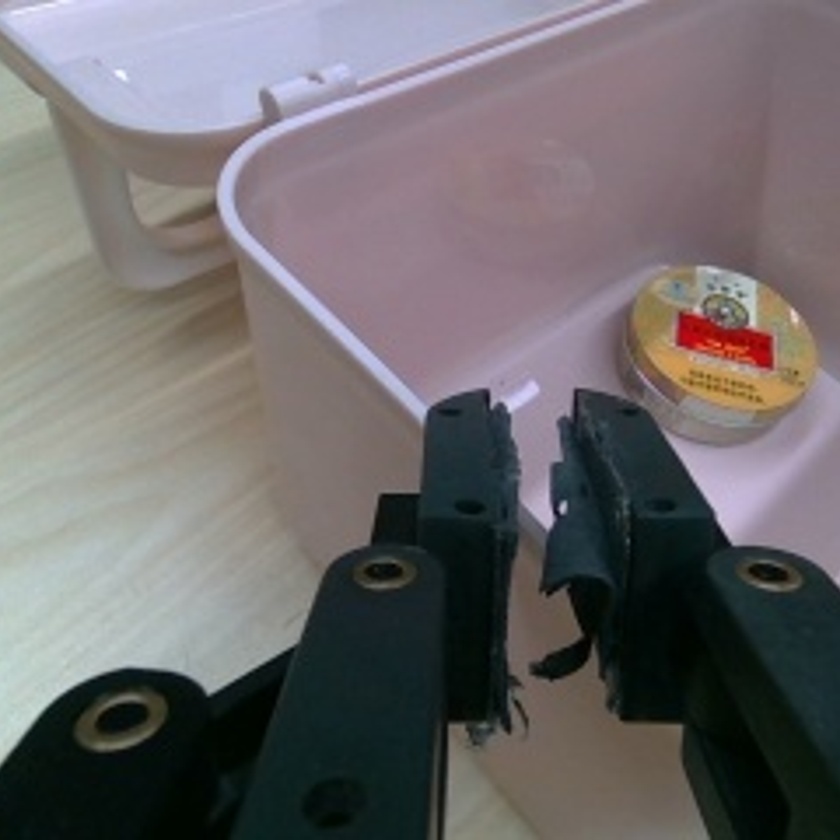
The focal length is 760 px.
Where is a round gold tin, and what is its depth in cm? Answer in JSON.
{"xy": [719, 365], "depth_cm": 26.9}
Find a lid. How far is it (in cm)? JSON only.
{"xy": [166, 64], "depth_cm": 24.0}
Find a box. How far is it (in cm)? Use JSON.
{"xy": [796, 141], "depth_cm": 26.6}
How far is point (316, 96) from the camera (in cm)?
15.8
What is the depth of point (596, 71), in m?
0.215
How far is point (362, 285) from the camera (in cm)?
20.4
